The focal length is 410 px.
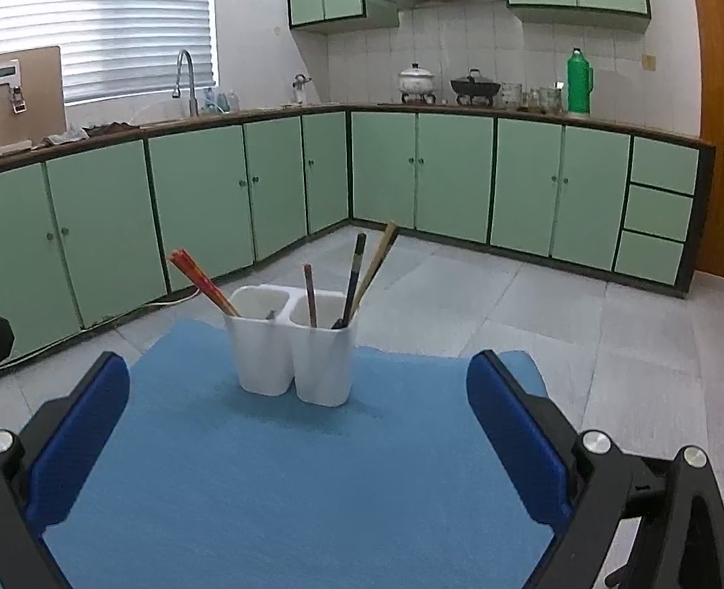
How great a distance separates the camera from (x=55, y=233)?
3.749ft

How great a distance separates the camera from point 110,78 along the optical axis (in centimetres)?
154.0

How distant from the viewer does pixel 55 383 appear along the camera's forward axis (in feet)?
3.66

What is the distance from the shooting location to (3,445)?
2.32 inches

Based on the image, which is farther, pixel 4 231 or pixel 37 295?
pixel 37 295

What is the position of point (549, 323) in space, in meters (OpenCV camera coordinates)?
(0.772, 0.135, 1.571)

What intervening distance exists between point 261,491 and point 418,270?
1.73m

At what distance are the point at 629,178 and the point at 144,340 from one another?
222.6cm

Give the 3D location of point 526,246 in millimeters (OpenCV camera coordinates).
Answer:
(878, -232, 2058)

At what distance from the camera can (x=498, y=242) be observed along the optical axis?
214.8 cm

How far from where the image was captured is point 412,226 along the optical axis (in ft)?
7.93

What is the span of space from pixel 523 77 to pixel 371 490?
8.130 ft

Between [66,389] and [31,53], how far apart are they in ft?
4.16

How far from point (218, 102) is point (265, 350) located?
207.7 cm

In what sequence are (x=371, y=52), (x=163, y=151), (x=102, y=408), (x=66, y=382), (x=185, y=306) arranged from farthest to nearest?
(x=371, y=52) → (x=185, y=306) → (x=163, y=151) → (x=66, y=382) → (x=102, y=408)

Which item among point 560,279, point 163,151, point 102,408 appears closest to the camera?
point 102,408

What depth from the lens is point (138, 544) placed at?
11.38 inches

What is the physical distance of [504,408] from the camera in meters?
0.10

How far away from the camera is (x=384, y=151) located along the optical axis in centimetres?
230.4

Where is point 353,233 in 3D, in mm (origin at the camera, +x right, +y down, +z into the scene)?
(-52, -373, 2513)

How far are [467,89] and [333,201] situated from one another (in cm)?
104.1

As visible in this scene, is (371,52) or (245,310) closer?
(245,310)

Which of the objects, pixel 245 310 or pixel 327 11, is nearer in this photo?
pixel 245 310
